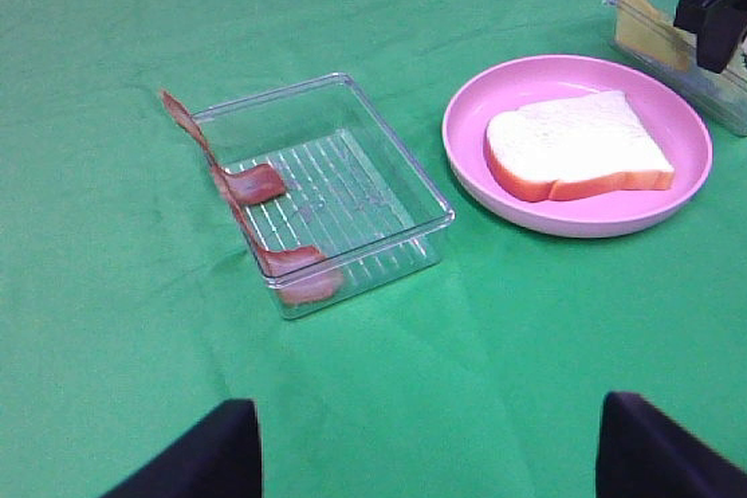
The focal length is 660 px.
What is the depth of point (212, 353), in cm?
42.5
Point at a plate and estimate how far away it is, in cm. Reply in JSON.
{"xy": [519, 82], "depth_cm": 59.1}
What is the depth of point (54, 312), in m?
0.445
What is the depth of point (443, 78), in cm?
62.9
